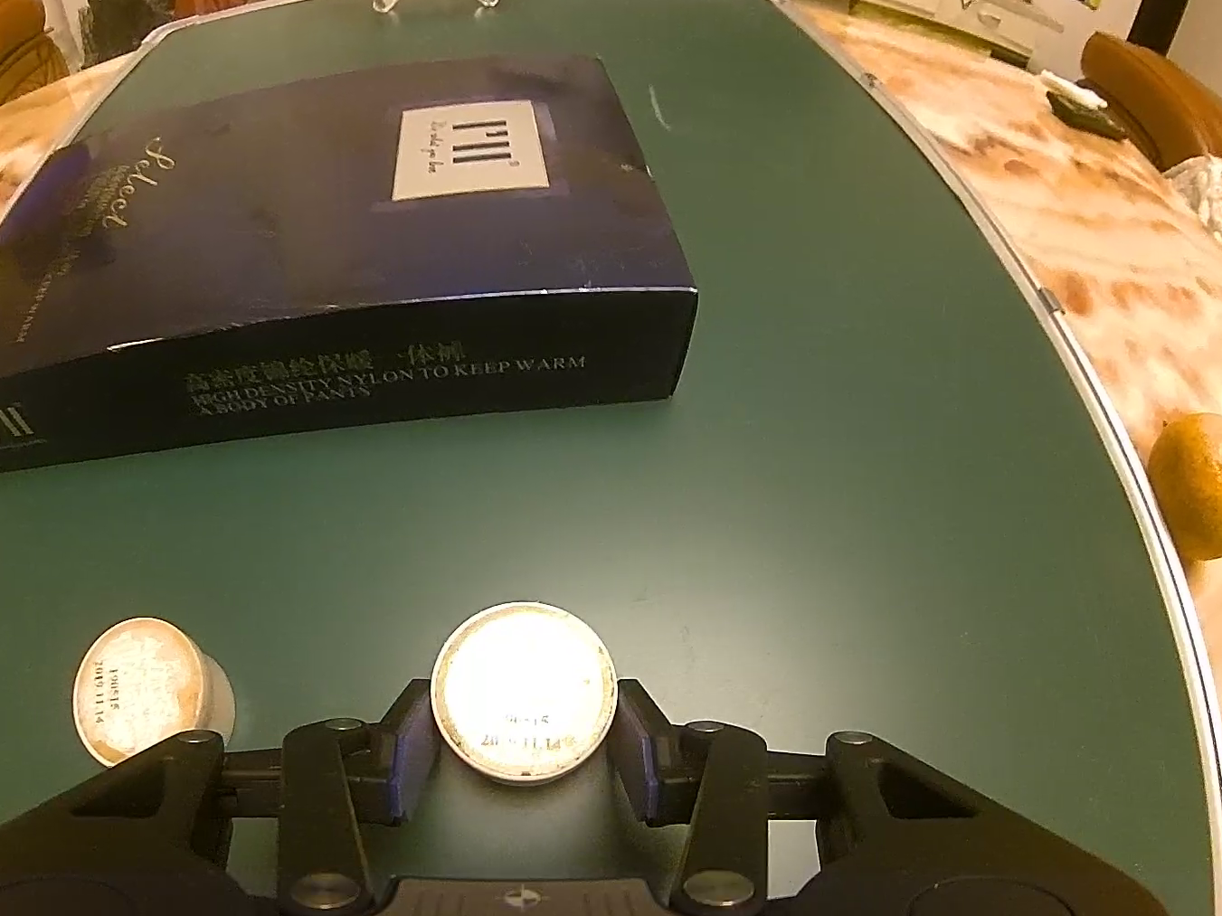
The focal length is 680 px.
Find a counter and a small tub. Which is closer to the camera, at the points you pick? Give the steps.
Counter: pixel (844, 500), depth ≈ 19.8 cm
Small tub: pixel (523, 698), depth ≈ 13.3 cm
Compare the depths: 13.3 < 19.8
Closer: small tub
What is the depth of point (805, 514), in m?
0.196
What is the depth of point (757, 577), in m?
0.187
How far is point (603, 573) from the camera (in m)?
0.188
